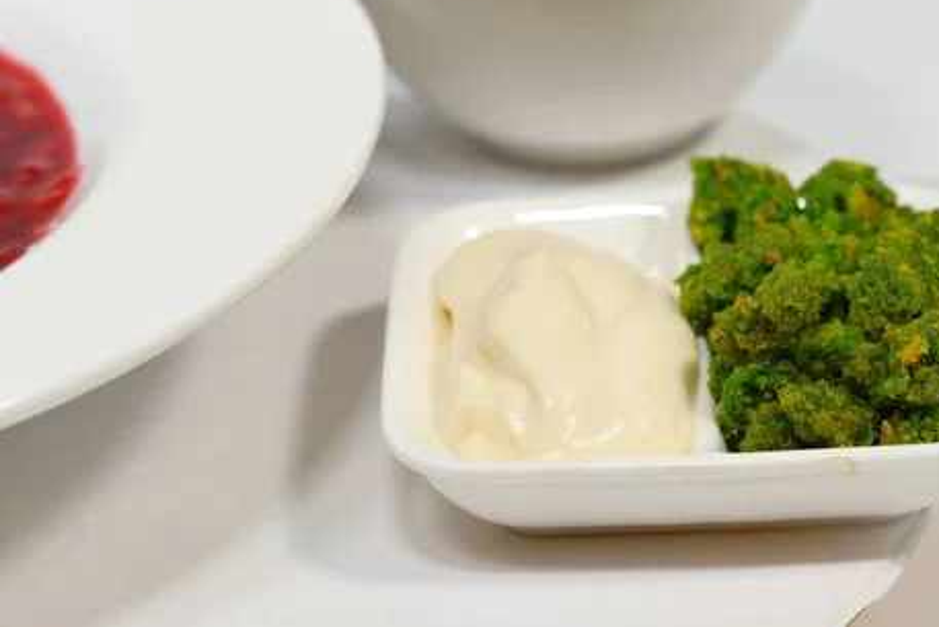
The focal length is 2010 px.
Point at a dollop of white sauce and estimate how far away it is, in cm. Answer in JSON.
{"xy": [559, 354], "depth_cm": 43.8}
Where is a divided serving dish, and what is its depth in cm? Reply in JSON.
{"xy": [660, 475], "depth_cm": 40.9}
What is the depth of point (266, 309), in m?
0.507
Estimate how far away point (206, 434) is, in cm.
46.9
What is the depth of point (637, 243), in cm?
49.1
